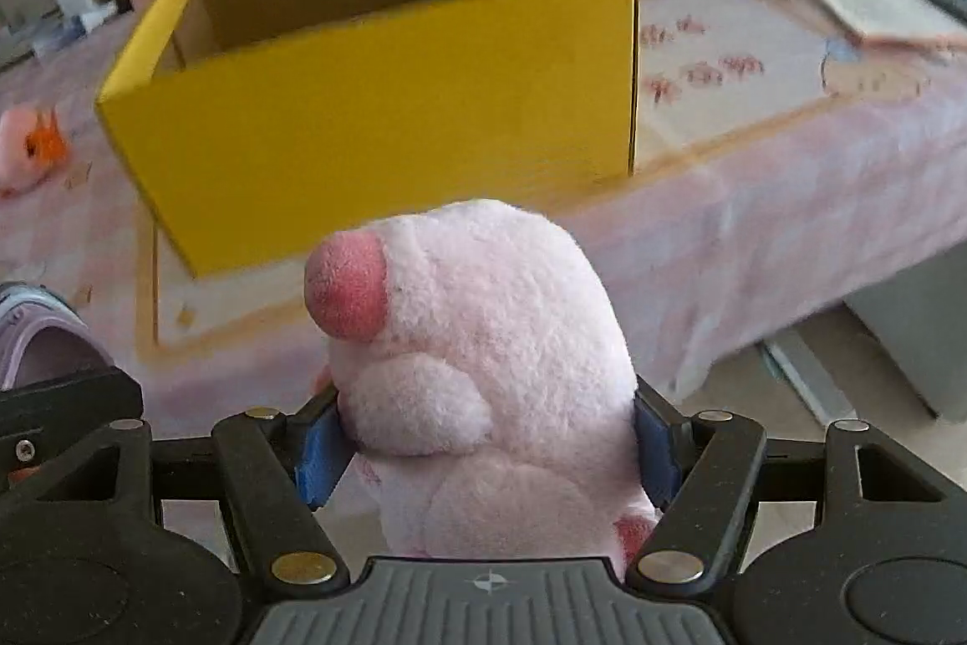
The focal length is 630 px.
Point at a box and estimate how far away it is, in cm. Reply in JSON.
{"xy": [310, 80], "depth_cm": 24.5}
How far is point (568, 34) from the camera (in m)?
0.258
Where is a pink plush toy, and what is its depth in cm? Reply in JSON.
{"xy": [482, 371], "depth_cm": 10.4}
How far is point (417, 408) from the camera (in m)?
0.100
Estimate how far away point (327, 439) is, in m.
0.097
